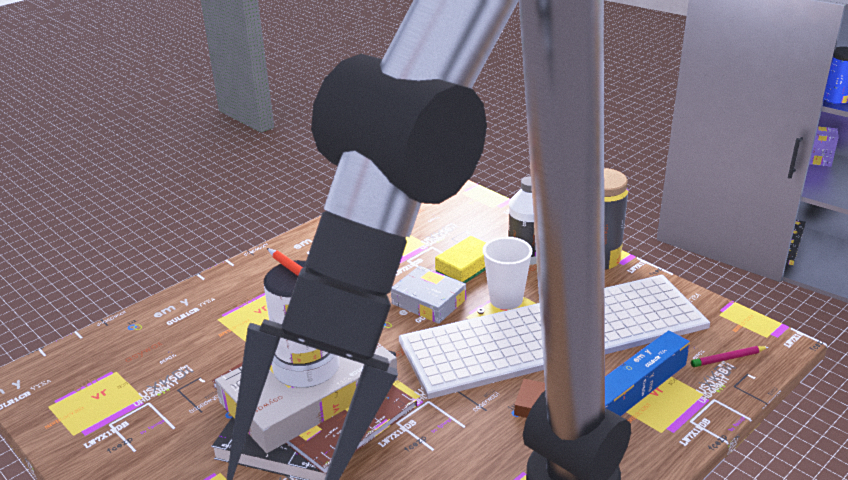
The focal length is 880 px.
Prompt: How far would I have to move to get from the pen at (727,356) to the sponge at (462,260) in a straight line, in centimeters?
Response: 42

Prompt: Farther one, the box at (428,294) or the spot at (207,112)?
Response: spot at (207,112)

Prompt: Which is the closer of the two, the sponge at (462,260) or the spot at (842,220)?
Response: sponge at (462,260)

